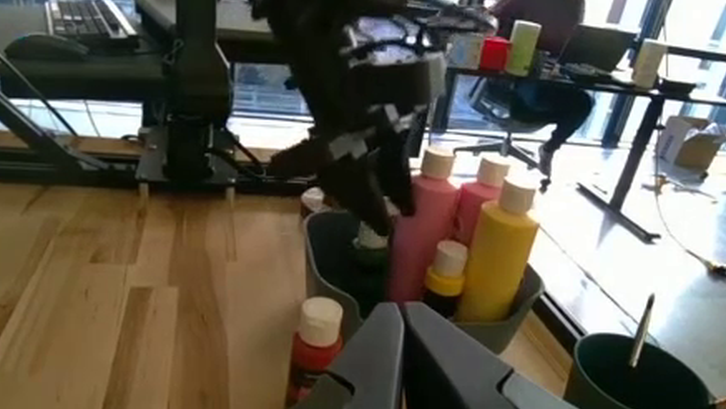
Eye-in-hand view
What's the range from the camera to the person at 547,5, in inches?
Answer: 113.2 in
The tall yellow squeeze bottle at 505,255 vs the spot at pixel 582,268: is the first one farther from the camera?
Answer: no
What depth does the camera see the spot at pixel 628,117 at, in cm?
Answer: 400.5 cm
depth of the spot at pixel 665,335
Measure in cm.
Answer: 211.6 cm
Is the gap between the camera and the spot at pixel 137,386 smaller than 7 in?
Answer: no
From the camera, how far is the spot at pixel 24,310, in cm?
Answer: 44.9 cm
